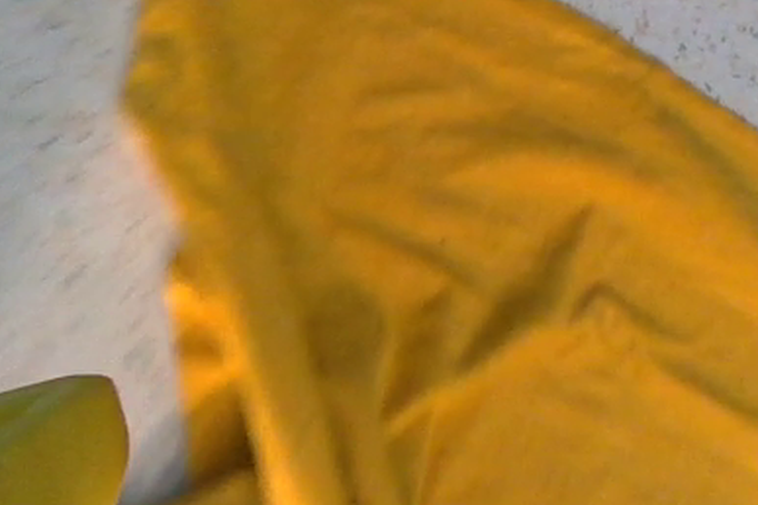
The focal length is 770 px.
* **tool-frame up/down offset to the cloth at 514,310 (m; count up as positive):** -0.102
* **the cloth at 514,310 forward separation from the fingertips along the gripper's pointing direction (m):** 0.146
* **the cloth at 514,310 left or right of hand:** right
